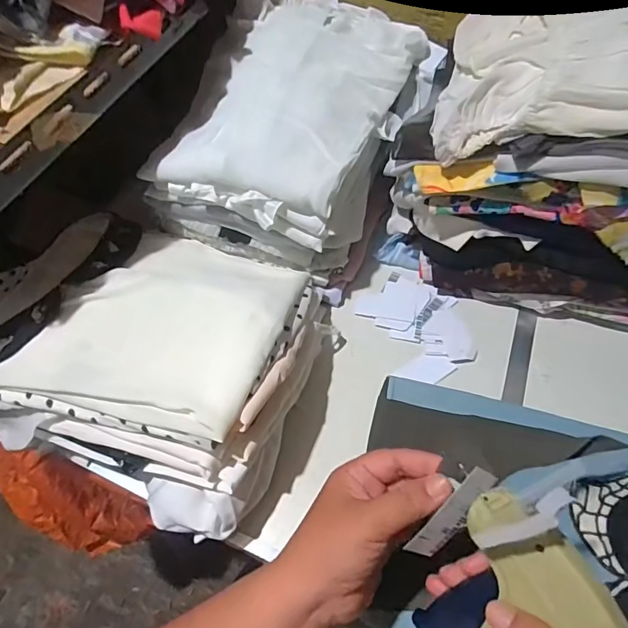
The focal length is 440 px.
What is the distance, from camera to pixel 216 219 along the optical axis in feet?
1.597

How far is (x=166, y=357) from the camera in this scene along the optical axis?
0.369 metres

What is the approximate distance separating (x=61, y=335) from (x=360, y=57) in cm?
45.5

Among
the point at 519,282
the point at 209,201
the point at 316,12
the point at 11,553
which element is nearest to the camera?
the point at 209,201

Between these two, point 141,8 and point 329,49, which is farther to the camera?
point 329,49

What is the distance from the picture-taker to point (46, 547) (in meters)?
1.052

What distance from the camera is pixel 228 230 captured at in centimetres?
50.0

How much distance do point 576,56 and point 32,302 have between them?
55.0 cm

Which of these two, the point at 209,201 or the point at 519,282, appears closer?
the point at 209,201

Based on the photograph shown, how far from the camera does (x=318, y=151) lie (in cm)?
46.3

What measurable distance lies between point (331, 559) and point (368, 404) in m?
0.206

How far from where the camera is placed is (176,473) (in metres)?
0.367

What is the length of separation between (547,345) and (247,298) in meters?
0.352

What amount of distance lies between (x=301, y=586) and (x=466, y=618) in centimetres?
11.7

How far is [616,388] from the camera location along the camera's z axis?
494mm

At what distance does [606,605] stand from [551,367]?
0.987 ft

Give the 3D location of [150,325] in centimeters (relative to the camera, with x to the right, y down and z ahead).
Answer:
(-14.5, 1.1, 39.0)

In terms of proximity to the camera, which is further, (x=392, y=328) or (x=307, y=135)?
(x=392, y=328)

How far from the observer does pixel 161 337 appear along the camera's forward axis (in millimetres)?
382

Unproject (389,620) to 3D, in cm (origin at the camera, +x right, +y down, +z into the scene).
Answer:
(5.9, 24.0, 35.6)

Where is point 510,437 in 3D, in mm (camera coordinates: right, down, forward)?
(199, 126, 461)

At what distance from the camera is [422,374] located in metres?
0.495

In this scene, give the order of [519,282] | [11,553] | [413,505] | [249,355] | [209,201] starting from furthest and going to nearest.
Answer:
1. [11,553]
2. [519,282]
3. [209,201]
4. [249,355]
5. [413,505]
